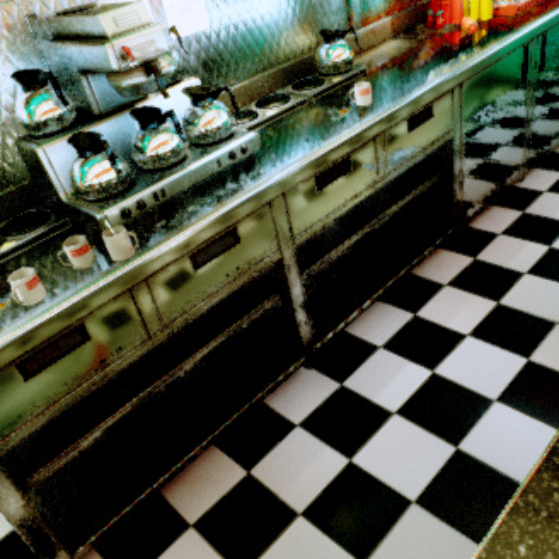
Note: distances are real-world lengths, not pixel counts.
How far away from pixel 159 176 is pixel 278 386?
47.8 inches

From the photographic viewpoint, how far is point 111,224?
2.10 m

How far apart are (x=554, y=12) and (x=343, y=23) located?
4.74 ft

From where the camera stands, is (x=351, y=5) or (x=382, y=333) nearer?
(x=382, y=333)

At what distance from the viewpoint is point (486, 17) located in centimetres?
379

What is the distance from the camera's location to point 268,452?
2.58 meters

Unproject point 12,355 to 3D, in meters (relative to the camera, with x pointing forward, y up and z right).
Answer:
(1.74, -0.24, -0.85)

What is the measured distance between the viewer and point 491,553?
2.96ft

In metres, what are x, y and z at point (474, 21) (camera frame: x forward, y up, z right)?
(3.59, 1.71, 1.29)

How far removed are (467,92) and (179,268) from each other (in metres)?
2.14

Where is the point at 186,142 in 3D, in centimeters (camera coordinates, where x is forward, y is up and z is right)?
(234, 59, -40)

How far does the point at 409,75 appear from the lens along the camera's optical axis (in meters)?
3.11

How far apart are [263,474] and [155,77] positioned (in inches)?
68.7

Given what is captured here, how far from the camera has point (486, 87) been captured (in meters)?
3.35

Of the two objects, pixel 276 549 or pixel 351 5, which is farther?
pixel 351 5

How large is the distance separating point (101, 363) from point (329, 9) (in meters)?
2.65

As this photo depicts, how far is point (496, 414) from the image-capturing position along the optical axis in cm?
250

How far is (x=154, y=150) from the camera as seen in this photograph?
2230 millimetres

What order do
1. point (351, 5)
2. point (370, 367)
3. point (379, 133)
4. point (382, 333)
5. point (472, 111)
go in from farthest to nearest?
1. point (351, 5)
2. point (472, 111)
3. point (382, 333)
4. point (370, 367)
5. point (379, 133)

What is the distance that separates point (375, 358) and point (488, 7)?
103 inches

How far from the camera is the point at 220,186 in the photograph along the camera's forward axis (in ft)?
7.70

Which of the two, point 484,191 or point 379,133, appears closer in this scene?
point 379,133

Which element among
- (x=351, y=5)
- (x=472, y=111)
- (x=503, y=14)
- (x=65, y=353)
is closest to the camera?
(x=65, y=353)
